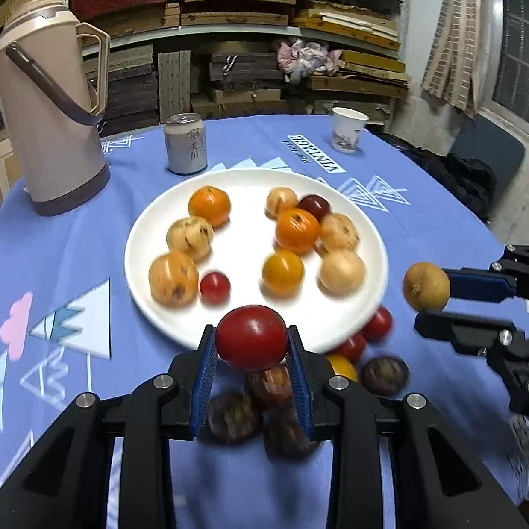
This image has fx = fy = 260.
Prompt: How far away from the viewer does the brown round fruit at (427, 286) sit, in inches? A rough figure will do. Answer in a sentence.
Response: Measured from the camera, the brown round fruit at (427, 286) is 4 in away.

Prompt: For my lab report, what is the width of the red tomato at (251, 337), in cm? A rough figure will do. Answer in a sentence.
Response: The width of the red tomato at (251, 337) is 3 cm.

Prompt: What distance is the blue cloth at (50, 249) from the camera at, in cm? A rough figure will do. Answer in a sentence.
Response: In this image, the depth of the blue cloth at (50, 249) is roughly 28 cm.

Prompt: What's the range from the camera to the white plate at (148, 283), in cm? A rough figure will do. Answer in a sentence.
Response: The white plate at (148, 283) appears at a camera distance of 22 cm.

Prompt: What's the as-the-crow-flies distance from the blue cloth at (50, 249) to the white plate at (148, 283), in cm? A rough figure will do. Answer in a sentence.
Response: The 3D distance between the blue cloth at (50, 249) and the white plate at (148, 283) comes to 20 cm.

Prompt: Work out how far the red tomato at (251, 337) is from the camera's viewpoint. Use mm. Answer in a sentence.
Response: Looking through the camera, the red tomato at (251, 337) is about 105 mm away.

